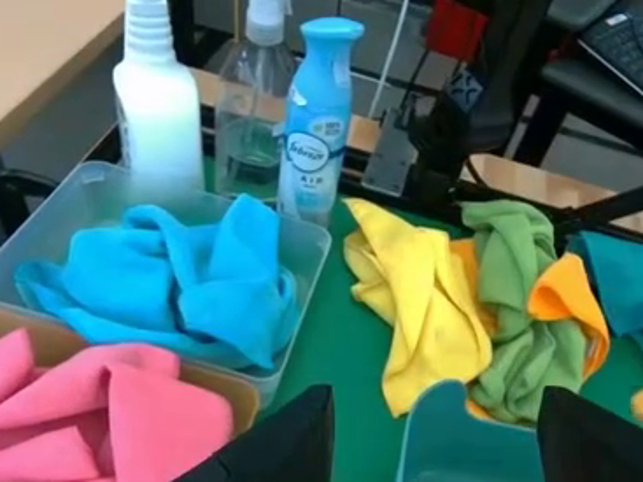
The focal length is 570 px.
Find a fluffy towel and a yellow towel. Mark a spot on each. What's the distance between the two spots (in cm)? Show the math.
Fluffy towel: pixel (165, 283), depth ≈ 44.4 cm
Yellow towel: pixel (410, 288), depth ≈ 54.9 cm
Difference across the image ≈ 20.0 cm
Depth difference = 54.9 − 44.4 = 10.5 cm
Total distance = √(difference across the image² + depth difference²) = √(20.0² + 10.5²) = 22.6 cm
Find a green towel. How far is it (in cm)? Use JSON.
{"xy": [540, 346], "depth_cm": 52.6}
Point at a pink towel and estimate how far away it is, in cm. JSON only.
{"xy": [14, 440], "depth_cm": 36.8}
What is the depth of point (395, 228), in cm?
59.0
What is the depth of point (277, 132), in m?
0.542
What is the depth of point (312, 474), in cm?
8.7
